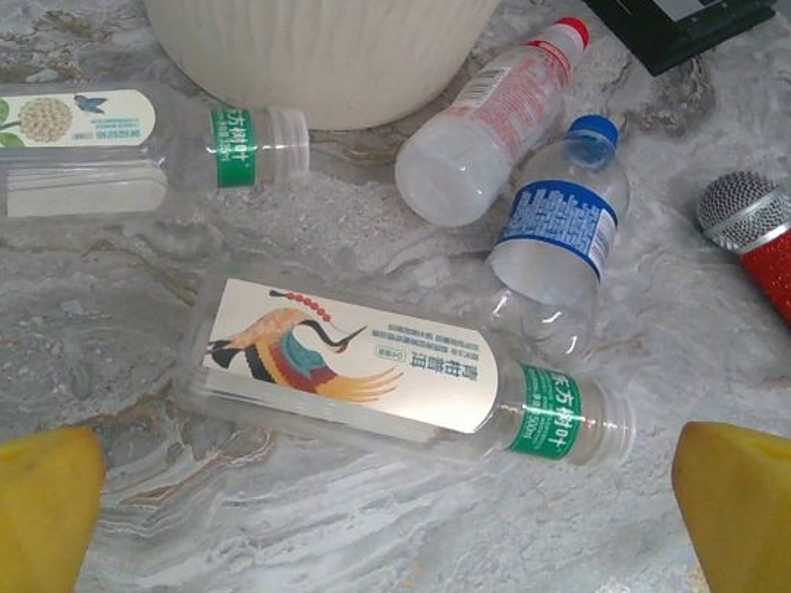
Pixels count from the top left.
To wedge a folded napkin into the gap between the bird-label bottle seen at (25, 151) and the blue-labelled bottle seen at (548, 262), which side of the blue-labelled bottle seen at (548, 262) should it go against, from the camera's view: left or right?
left
Sorting the image centre and the bird-label bottle seen at (25, 151) by x ascending, which comes first, the centre or the object?
the object
